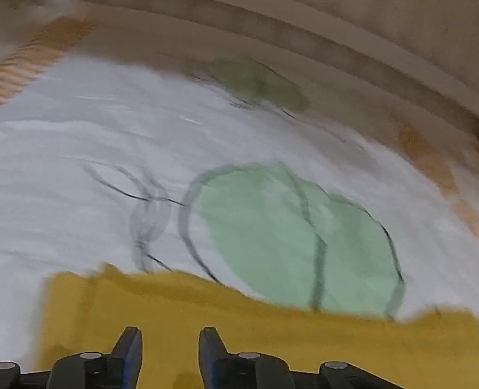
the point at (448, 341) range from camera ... 30.0 cm.
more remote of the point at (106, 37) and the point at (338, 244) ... The point at (106, 37).
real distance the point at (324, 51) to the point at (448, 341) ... 92.0 cm.
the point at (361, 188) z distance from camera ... 55.2 cm.
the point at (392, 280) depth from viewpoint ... 36.9 cm.
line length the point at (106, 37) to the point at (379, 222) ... 66.1 cm.
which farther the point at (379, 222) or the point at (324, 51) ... The point at (324, 51).
